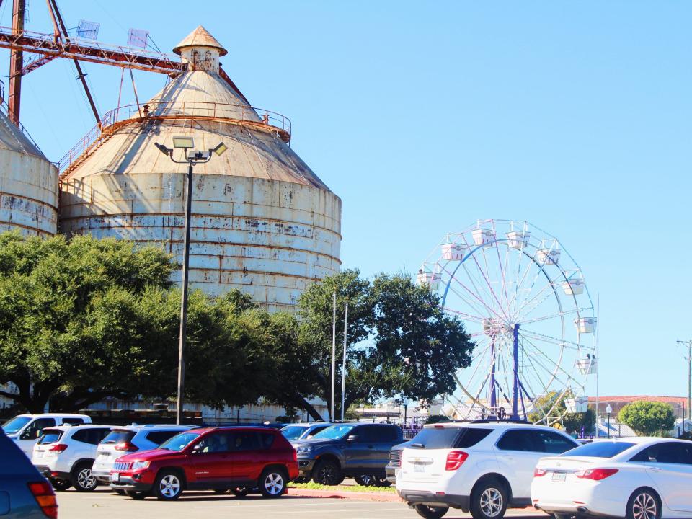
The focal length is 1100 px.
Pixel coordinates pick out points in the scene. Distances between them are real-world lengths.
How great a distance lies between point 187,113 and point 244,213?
9.73 metres

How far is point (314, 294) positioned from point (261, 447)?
1532 inches

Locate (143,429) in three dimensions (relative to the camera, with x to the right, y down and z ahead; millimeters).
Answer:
(-4903, 4102, 26578)

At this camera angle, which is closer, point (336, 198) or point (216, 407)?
point (216, 407)

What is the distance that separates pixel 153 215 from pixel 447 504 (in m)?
52.4

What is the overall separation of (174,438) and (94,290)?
22386 mm

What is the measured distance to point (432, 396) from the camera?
62750 mm

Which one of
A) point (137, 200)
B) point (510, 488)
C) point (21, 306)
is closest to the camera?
point (510, 488)

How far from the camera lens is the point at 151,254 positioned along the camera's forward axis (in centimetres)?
5147

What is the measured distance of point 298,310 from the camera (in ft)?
225

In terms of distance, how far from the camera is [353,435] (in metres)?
29.2

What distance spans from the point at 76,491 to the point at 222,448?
505cm

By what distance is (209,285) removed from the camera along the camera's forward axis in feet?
222

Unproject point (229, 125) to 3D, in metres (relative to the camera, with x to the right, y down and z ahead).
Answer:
(-7.79, -8.95, 73.62)

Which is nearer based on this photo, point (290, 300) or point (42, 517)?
point (42, 517)

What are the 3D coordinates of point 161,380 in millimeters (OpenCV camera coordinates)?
(-7446, 4910, 44469)

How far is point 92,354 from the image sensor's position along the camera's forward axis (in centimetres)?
4284

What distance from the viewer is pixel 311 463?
1129 inches

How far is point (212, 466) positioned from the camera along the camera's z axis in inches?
952

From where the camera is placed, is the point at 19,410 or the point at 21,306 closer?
the point at 21,306

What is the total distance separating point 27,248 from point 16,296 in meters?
5.27

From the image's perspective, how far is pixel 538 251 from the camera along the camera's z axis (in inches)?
2719

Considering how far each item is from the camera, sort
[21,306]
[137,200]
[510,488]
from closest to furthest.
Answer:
[510,488], [21,306], [137,200]
